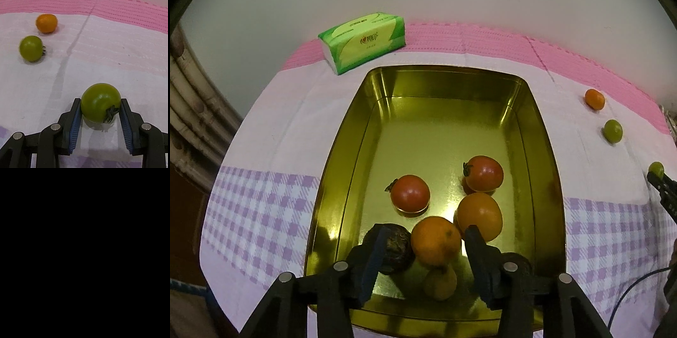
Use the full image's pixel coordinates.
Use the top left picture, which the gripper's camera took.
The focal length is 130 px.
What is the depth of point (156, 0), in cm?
33.6
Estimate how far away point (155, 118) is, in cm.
13.3
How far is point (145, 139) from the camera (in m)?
0.07
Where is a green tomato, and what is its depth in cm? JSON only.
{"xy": [99, 102], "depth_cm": 10.1}
